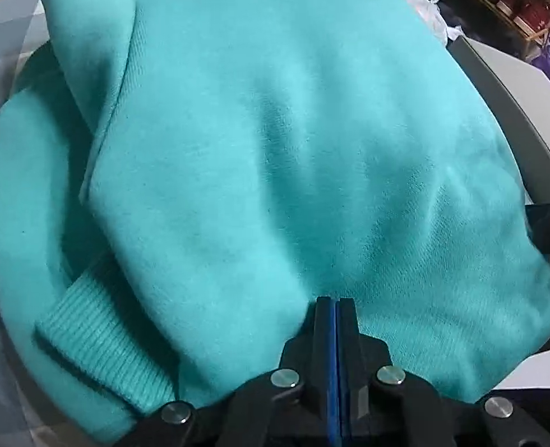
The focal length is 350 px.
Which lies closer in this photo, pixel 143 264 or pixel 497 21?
pixel 143 264

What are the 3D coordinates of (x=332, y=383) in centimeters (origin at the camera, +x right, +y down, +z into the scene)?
(1.3, 3.9, 7.7)

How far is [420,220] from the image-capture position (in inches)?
4.46

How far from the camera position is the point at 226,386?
0.283 feet

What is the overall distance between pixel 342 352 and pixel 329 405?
1.9 centimetres

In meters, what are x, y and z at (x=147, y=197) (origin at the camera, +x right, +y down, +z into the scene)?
(-0.034, -0.007, 0.086)

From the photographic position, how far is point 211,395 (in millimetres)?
86

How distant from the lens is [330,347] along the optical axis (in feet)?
0.294

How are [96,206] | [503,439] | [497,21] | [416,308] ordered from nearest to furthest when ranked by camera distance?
1. [503,439]
2. [96,206]
3. [416,308]
4. [497,21]

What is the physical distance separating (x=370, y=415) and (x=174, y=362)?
0.182 ft

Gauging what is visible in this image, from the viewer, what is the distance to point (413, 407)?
61mm

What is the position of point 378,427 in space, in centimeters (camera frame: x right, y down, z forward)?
(2.1, 4.4, 6.2)

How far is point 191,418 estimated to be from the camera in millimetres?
66

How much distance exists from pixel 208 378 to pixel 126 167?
6.0 centimetres

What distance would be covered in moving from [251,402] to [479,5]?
1.444m

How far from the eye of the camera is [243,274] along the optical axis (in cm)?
9.7

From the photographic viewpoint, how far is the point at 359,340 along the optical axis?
3.49 inches

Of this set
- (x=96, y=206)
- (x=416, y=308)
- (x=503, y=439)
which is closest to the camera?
(x=503, y=439)

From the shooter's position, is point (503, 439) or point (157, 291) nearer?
point (503, 439)

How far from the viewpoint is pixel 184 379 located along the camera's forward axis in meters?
0.087

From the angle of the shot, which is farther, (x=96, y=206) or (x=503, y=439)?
(x=96, y=206)

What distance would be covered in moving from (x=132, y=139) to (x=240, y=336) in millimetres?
62

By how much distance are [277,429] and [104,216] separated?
67mm
